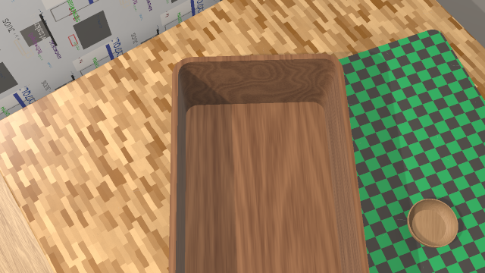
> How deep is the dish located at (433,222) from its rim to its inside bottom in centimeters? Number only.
1.8
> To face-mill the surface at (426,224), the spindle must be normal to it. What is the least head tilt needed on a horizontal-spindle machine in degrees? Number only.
90
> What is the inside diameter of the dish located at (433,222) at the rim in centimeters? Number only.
6.8
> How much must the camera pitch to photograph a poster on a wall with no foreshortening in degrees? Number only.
65
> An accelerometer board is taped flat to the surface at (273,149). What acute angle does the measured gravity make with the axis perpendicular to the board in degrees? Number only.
0
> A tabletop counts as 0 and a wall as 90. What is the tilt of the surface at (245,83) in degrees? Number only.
90
